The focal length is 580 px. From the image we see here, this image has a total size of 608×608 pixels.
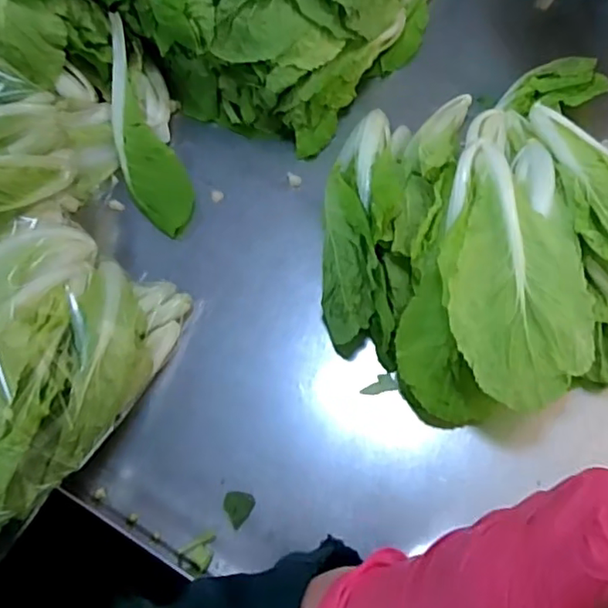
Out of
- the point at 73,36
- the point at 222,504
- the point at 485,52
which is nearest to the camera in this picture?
the point at 222,504

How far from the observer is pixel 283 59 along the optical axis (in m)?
0.656

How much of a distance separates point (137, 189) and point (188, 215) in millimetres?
73

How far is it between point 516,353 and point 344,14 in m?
0.432

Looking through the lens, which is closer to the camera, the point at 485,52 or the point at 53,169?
the point at 53,169

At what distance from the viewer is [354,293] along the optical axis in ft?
1.878

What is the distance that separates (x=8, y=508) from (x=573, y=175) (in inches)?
23.08

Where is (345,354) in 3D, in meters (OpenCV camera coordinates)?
(0.043, 0.050, 0.592)

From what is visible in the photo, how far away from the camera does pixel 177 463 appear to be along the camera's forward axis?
0.579 m

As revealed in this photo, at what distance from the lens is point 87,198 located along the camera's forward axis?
0.707 metres

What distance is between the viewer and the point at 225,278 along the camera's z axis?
0.647m

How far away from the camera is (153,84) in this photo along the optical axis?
72.9 cm

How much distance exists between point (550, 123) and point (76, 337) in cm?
52.9

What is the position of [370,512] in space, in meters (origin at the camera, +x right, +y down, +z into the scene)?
(0.060, 0.185, 0.536)

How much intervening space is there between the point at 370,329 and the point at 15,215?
39.4 cm

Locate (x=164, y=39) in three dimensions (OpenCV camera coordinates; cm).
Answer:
(-17.3, -32.9, 69.7)

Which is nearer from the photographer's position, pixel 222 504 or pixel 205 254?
pixel 222 504

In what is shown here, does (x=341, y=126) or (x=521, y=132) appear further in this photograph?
(x=341, y=126)

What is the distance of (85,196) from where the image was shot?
2.329 ft

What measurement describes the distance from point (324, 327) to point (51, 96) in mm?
459

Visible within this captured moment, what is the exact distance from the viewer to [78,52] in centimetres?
71.6

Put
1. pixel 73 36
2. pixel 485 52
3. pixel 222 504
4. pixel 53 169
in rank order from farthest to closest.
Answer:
pixel 485 52, pixel 73 36, pixel 53 169, pixel 222 504

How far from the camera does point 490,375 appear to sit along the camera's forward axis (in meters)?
0.509
